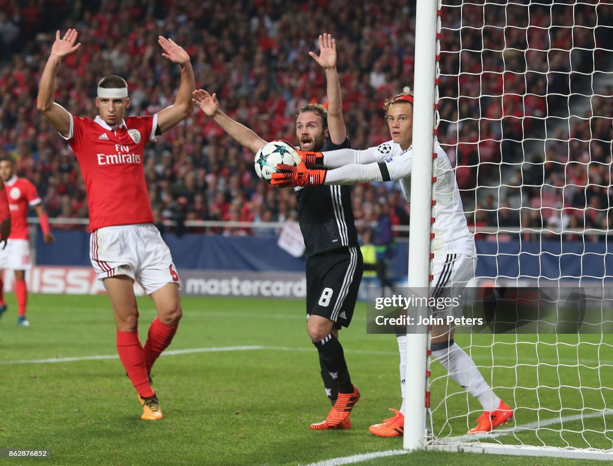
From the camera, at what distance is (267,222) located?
37.2 metres

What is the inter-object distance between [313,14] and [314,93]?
507 cm

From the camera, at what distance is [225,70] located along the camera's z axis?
48.2 metres

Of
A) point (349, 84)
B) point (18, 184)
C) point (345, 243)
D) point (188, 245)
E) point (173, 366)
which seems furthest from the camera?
point (349, 84)

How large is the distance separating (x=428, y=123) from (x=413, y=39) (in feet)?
112

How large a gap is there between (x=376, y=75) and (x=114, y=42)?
11.3 metres

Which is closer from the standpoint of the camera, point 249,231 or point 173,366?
point 173,366

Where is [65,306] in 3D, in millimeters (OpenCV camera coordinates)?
(-4346, 1328, 31937)

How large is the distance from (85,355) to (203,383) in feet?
13.2

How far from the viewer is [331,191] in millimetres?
11820

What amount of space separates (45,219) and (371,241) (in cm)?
1032

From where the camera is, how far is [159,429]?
11.2m

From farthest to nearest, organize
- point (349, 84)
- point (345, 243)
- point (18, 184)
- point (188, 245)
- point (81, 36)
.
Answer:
point (81, 36) > point (349, 84) > point (188, 245) > point (18, 184) > point (345, 243)

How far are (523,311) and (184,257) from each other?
13.2m

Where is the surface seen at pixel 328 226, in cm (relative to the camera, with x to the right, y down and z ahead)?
(15, -4, 1175)

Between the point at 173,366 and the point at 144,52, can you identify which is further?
the point at 144,52

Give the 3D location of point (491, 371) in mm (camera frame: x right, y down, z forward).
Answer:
(1841, 1385, 17656)

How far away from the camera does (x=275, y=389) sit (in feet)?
49.2

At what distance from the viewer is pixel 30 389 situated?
14312 millimetres

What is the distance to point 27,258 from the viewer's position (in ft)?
83.1

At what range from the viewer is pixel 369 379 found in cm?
1630

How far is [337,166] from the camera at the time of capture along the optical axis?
34.9ft

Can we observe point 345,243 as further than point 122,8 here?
No
